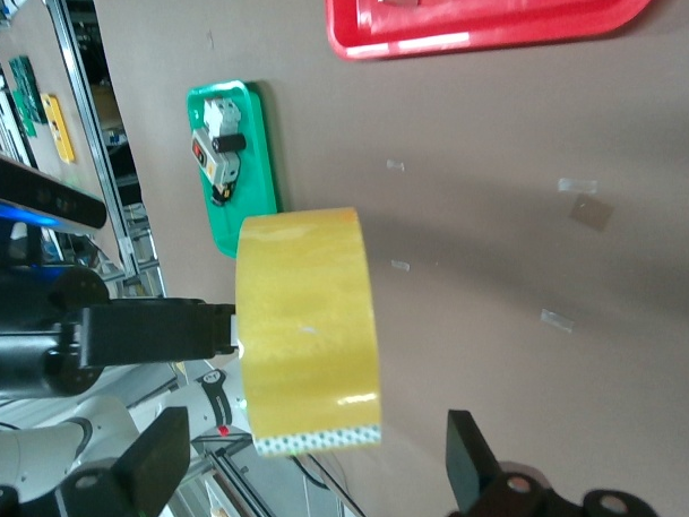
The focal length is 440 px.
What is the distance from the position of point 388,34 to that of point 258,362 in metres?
0.411

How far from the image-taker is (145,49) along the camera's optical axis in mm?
1029

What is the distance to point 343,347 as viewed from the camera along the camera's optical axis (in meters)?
0.140

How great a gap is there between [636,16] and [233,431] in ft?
3.408

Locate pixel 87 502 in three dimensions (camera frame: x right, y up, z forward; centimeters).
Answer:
(-5.8, -5.6, 9.9)

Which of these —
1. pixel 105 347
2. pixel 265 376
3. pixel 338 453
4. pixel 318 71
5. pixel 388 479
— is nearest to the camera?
pixel 265 376

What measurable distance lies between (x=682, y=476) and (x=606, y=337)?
0.130 metres

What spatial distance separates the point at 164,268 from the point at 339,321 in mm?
1480

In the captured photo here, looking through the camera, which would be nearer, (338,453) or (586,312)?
(586,312)

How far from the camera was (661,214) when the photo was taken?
32.0 cm

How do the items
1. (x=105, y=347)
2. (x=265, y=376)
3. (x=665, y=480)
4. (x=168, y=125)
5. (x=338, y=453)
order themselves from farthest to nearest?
(x=168, y=125), (x=338, y=453), (x=665, y=480), (x=105, y=347), (x=265, y=376)

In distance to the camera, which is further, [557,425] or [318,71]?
[318,71]

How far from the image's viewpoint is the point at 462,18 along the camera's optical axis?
39.0cm

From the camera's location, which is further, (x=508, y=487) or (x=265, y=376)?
(x=265, y=376)

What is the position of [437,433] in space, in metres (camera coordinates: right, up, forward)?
(0.129, -0.245, 0.606)

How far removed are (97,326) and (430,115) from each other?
377 millimetres

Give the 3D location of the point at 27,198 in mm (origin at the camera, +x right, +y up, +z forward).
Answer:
(-162, 31, 224)

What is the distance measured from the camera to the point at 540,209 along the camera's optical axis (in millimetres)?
393

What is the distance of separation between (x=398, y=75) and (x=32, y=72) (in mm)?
2694

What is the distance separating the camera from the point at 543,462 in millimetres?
476

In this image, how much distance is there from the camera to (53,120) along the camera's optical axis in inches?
85.50

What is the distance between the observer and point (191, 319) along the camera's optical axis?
0.639 ft

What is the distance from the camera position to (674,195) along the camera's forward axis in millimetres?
310
